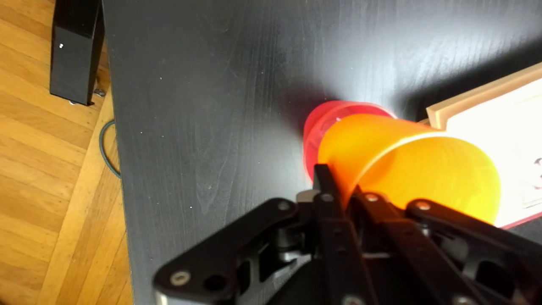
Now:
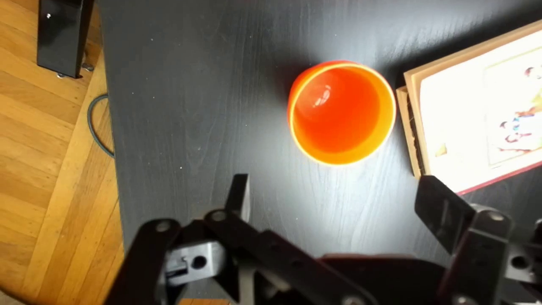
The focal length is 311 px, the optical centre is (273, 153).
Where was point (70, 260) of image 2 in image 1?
[82, 284]
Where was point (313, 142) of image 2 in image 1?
hidden
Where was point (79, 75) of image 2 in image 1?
[91, 102]
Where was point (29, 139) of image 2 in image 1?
[42, 164]
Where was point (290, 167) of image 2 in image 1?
hidden
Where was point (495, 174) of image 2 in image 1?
[530, 212]
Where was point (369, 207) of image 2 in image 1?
hidden
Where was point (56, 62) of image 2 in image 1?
[68, 90]
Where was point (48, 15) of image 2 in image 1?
[61, 45]
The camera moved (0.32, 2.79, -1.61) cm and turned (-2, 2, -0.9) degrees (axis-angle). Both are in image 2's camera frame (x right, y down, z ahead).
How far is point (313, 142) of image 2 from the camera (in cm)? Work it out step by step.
Match in image 1: hidden, so can't triangulate
Depth by eye: about 27.5 cm
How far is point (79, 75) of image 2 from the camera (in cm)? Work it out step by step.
Match in image 1: (91, 102)
Lens distortion: small
Without the rotation = (91, 102) rotated by (2, -2, 0.9) degrees = (76, 87)
Disparity in y = 87 - 75 = 12 px
Pixels from centre = 87 - 153 = -66 px
Depth = (focal length * move down - pixels from centre * move ahead) / disparity = (311 * 2.79 - (-66) * (-1.61)) / 12 = (867.69 - 106.26) / 12 = 761.43 / 12 = 63.5 cm
